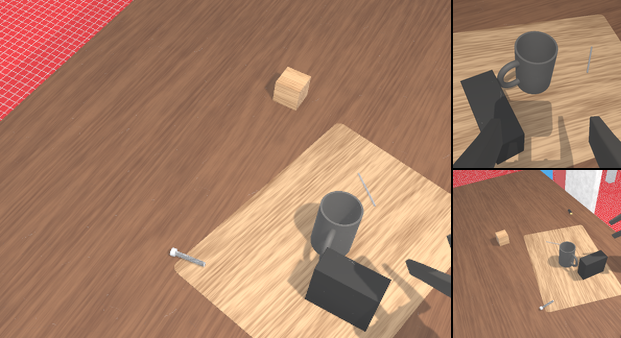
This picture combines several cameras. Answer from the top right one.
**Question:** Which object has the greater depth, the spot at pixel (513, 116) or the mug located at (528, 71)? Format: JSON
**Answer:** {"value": "mug located at (528, 71)"}

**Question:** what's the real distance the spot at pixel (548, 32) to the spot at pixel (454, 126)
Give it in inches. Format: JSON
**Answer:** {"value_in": 10.5}

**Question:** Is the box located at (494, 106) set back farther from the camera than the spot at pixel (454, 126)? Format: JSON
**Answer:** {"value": false}

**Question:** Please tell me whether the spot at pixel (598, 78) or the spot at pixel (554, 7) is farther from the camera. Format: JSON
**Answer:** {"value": "spot at pixel (554, 7)"}

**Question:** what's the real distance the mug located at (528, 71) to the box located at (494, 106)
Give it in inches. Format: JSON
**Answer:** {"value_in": 3.2}

